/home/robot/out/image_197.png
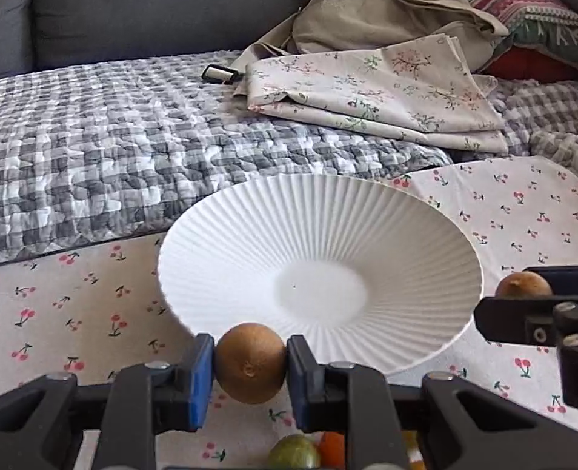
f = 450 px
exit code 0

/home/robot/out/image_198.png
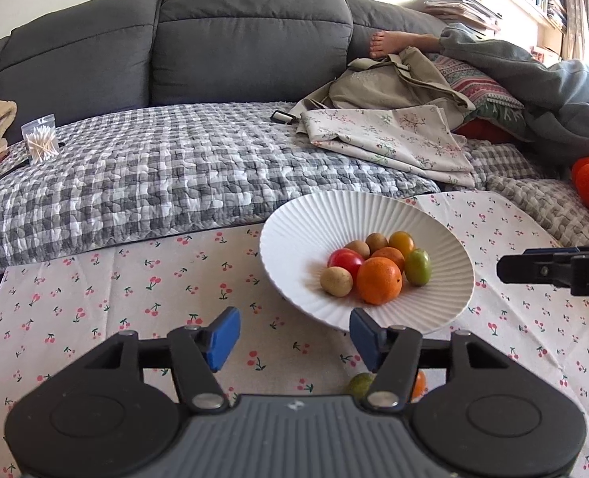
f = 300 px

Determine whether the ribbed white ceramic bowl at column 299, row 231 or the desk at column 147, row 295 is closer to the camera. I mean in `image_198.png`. The desk
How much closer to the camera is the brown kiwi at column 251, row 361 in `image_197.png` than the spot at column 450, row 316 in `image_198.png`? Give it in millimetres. 79mm
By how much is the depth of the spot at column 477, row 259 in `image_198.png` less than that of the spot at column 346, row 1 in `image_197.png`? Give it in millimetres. 370mm
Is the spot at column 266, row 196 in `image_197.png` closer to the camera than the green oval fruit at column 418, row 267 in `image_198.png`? No
